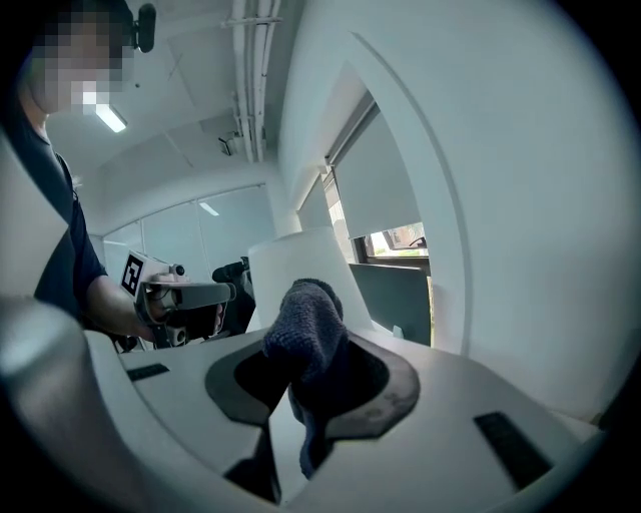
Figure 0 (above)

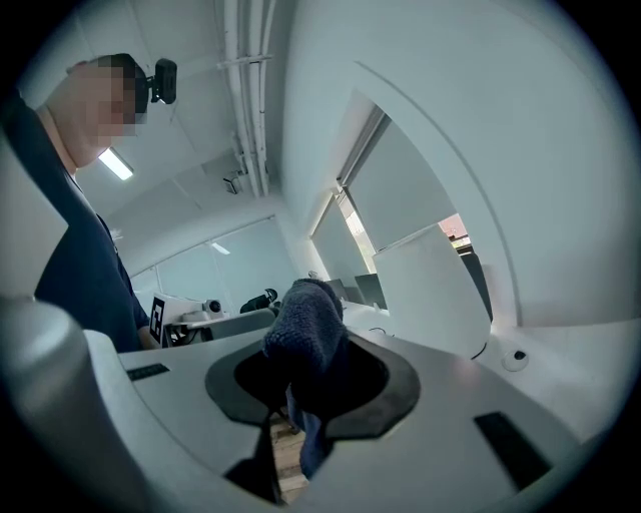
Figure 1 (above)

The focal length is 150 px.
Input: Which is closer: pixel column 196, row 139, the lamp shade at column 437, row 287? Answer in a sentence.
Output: Between the lamp shade at column 437, row 287 and pixel column 196, row 139, the nearer to the camera turns out to be the lamp shade at column 437, row 287.
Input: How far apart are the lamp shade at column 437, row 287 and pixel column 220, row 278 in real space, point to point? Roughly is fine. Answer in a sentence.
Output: Between the lamp shade at column 437, row 287 and pixel column 220, row 278, the distance is 2.66 m.
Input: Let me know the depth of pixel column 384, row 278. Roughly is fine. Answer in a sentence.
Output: In this image, the depth of pixel column 384, row 278 is roughly 0.21 m.
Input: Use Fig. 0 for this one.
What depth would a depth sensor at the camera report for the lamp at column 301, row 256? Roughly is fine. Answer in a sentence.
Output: Seen from the camera, the lamp at column 301, row 256 lies at a depth of 0.14 m.
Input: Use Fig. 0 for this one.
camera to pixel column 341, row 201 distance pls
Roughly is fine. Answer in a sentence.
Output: The camera sees pixel column 341, row 201 at a depth of 1.13 m.
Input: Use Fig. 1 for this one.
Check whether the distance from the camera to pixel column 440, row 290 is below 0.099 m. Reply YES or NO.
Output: NO
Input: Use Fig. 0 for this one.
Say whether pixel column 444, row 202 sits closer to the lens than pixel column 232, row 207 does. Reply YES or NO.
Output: YES
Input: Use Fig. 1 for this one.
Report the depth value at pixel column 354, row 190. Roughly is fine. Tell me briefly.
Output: Pixel column 354, row 190 sits 1.12 m from the camera.
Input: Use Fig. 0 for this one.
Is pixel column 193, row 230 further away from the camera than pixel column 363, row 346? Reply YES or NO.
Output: YES
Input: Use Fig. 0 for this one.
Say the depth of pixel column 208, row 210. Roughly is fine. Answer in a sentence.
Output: Relative to the camera, pixel column 208, row 210 sits at a depth of 2.08 m.
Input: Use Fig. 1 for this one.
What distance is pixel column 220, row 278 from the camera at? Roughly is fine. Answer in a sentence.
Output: The photo places pixel column 220, row 278 at a depth of 2.16 m.
